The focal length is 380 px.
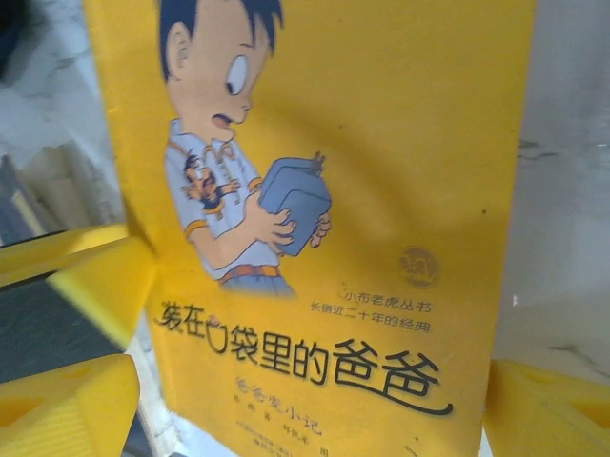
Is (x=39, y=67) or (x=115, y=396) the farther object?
(x=39, y=67)

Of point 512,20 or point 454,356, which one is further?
point 454,356

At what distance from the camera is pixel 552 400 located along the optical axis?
2.68 inches

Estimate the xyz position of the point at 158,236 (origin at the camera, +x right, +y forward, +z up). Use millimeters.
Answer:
(-58, 148, -2)

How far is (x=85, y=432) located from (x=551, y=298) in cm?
10.3

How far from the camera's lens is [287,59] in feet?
0.296

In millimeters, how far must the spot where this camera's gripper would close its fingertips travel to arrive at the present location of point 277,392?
44

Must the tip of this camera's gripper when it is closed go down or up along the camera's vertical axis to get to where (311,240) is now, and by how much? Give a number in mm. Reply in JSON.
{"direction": "up", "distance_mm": 34}

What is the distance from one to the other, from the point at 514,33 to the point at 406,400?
0.086 meters

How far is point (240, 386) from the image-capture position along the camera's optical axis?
14.3 cm

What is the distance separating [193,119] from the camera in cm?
11.5

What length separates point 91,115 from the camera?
17.4 cm

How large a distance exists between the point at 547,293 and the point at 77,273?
0.131 m

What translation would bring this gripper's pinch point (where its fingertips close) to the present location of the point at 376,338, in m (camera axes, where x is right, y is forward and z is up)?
(0.018, 0.006, 0.008)

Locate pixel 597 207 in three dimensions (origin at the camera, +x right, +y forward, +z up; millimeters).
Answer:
(59, 75, 5)

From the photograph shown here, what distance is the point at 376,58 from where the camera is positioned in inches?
3.11

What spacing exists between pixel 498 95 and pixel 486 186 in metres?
0.017

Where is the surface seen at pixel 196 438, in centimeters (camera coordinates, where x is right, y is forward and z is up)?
(-5.9, 20.2, -11.2)

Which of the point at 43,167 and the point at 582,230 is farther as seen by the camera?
the point at 43,167

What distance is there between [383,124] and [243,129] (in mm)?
41

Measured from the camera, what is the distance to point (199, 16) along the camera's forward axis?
103mm

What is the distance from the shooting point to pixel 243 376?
0.140m

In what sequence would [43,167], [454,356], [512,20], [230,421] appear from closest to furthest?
[512,20] < [454,356] < [230,421] < [43,167]

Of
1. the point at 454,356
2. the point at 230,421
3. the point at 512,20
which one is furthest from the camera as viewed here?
the point at 230,421

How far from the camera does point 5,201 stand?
0.231 metres

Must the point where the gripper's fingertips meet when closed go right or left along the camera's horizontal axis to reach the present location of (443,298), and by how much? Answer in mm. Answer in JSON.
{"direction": "right", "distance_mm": 31}
